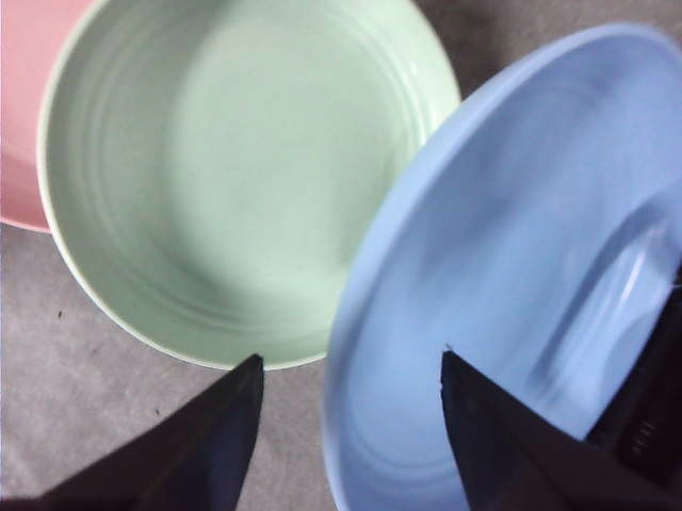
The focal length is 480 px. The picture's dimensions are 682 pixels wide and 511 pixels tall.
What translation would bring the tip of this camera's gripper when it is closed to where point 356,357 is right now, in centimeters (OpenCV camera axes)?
(0.1, -0.1, 0.9)

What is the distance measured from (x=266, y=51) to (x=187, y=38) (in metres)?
0.036

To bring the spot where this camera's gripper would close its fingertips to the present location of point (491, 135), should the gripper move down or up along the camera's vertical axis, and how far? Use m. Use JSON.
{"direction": "up", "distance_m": 0.065}

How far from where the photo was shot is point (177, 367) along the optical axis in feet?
1.071

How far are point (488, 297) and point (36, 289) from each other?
346mm

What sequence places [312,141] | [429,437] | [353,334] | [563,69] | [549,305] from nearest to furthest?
[353,334], [563,69], [429,437], [549,305], [312,141]

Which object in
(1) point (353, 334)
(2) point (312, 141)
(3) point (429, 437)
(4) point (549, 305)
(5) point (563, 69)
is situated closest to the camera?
(1) point (353, 334)

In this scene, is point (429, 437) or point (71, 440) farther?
point (71, 440)

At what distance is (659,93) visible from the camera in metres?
0.167

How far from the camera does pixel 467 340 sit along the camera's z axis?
0.189 metres

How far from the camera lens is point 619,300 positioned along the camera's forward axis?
0.228m

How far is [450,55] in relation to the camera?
295 mm

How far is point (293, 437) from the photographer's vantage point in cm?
29.8

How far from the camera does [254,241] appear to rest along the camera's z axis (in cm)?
24.9

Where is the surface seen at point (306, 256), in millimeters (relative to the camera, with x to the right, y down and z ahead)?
(-24, 1, 264)

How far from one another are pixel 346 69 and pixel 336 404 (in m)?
0.174

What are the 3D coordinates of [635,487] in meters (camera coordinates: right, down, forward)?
(0.040, 0.033, 0.067)

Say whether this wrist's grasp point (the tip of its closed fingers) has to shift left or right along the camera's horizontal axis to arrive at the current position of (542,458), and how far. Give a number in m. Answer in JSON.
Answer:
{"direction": "right", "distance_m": 0.029}

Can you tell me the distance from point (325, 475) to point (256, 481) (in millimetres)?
46

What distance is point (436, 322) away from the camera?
17.1cm

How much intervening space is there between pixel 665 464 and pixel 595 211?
0.425 feet

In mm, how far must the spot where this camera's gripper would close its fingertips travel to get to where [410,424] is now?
60

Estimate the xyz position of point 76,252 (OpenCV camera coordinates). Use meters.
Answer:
(-0.111, 0.000, 0.195)

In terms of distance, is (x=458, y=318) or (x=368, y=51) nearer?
(x=458, y=318)

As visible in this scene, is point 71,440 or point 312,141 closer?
point 312,141

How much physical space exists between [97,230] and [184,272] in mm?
44

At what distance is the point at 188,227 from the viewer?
0.758 feet
